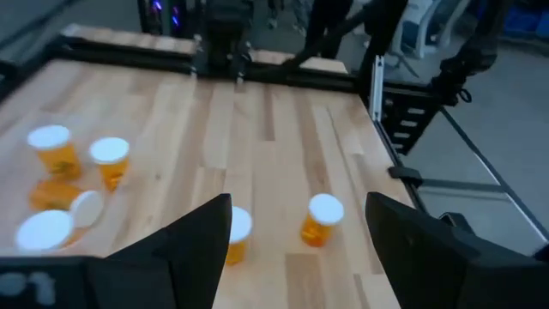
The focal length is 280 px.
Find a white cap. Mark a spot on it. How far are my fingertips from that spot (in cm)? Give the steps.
Where the fingertips would meet: pixel (302, 205), depth ~ 11.0 cm
White cap: pixel (327, 211), depth ~ 35.0 cm
Forward = object depth - fingertip depth = 35.0 - 11.0 = 24.0 cm
Right of the fingertips ~ 5.4 cm
Down from the fingertips ~ 4.9 cm
Straight-line distance = sqrt(forward**2 + right**2 + down**2) = sqrt(24.0**2 + 5.4**2 + 4.9**2) = 25.1 cm
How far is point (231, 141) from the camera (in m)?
0.514
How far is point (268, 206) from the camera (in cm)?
42.2
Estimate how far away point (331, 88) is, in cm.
71.2
